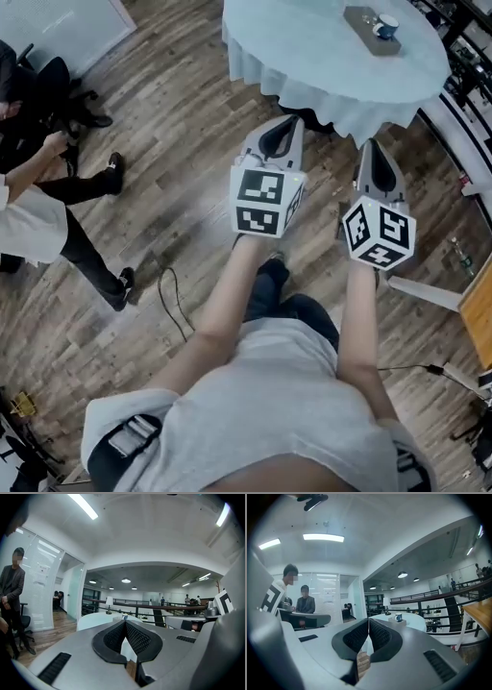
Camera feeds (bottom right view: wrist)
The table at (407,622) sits 60.5cm from the camera.
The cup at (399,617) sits 57.4cm from the camera.
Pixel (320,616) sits 10.0cm from the camera.
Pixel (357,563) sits 260.5cm from the camera.
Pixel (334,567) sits 203.1cm from the camera.
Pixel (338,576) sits 207.3cm from the camera.
